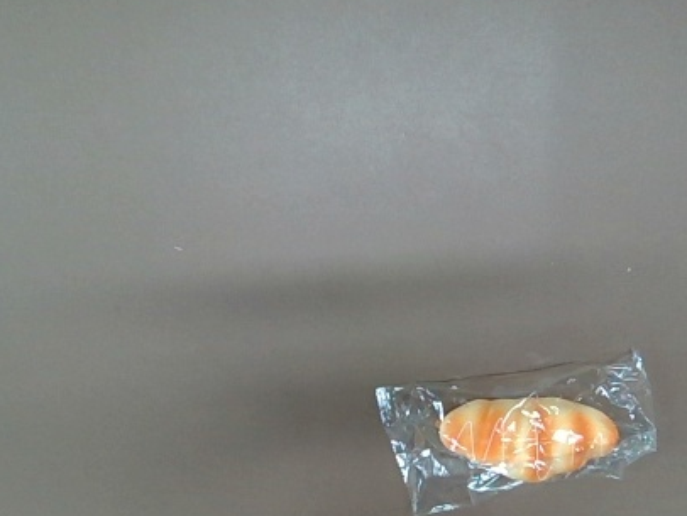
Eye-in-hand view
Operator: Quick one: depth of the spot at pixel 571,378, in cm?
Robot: 47.9 cm.
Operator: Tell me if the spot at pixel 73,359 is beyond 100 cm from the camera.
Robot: Nope.
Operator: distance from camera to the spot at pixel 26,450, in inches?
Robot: 20.5 in.
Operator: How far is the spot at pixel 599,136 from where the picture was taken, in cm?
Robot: 46.7 cm.
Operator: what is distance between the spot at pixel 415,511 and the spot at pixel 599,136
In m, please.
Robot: 0.316 m.
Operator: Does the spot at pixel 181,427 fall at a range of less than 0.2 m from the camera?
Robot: Nope.
